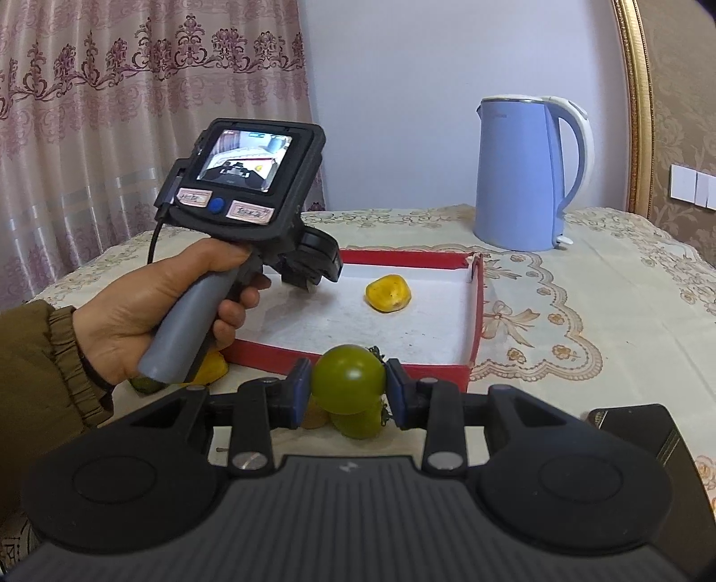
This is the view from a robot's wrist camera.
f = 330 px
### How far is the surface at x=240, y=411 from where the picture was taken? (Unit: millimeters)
The camera is 75 millimeters from the surface at x=240, y=411.

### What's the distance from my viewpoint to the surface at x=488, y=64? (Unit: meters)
Its depth is about 0.830 meters.

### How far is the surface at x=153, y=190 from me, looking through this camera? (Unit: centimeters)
Looks like 92.5 centimeters.

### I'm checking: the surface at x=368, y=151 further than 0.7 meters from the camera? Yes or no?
Yes

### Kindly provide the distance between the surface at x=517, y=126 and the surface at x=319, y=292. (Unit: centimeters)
About 35.0 centimeters apart.

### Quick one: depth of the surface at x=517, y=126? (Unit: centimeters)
Its depth is about 38.4 centimeters.

